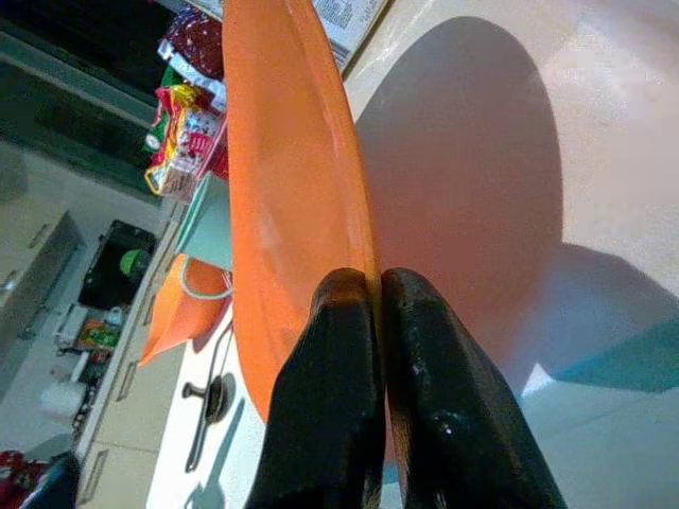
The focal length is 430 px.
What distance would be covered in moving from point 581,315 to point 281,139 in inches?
5.93

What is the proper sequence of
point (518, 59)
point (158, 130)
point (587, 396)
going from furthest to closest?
point (158, 130) > point (518, 59) > point (587, 396)

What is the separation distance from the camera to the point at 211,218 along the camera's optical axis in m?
0.356

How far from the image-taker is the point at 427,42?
0.246m

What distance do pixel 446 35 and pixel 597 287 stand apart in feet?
0.562

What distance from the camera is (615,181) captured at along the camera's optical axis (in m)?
0.110

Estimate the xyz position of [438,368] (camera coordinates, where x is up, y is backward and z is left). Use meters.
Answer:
(-0.018, -0.064, -0.015)

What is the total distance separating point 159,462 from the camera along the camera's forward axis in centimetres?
48.7

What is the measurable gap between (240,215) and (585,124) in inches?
7.02

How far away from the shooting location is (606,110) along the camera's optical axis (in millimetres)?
119

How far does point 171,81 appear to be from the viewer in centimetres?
59.4

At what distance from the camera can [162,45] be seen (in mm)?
485

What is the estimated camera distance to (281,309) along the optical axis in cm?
22.1

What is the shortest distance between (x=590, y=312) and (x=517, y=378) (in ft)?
0.083

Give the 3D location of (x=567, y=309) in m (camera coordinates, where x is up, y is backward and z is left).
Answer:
(-0.015, -0.109, -0.058)

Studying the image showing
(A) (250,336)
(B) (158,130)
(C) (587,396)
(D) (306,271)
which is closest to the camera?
(C) (587,396)

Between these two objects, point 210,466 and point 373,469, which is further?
point 210,466

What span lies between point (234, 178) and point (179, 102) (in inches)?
13.85

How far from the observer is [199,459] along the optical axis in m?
0.365

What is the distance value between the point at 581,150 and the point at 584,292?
1.69 inches

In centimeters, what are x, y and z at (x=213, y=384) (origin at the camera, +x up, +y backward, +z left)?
(-12.2, -39.2, 11.5)

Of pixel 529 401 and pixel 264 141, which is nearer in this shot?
pixel 529 401
